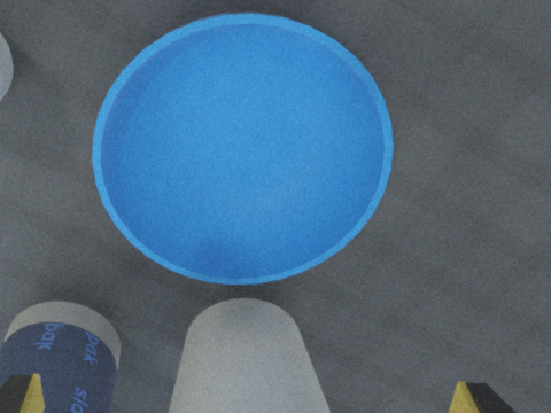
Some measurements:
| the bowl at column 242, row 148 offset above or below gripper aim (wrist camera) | up 0.1 cm |
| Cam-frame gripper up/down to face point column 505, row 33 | up |
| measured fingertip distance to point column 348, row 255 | 15.7 cm |
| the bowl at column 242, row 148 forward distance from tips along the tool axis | 13.1 cm |
